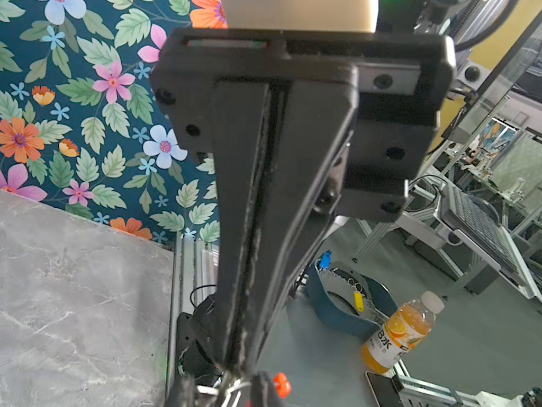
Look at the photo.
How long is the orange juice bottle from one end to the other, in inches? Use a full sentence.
From one end to the other, the orange juice bottle is roughly 8.0 inches.
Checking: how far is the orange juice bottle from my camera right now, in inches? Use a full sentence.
From the viewpoint of this photo, the orange juice bottle is 28.2 inches away.
